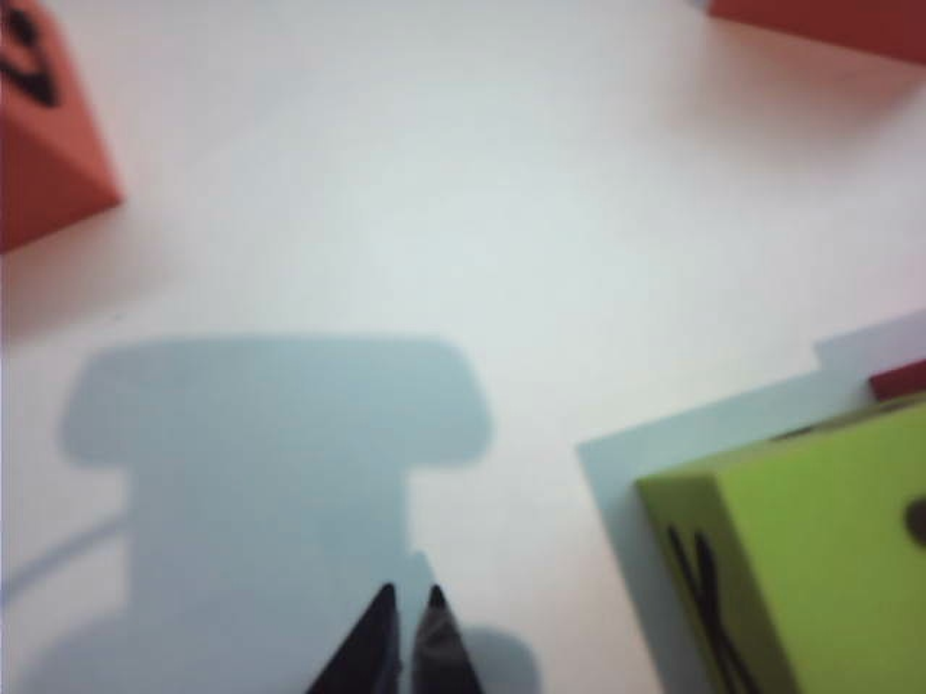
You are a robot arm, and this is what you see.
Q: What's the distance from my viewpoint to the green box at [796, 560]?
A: 76 mm
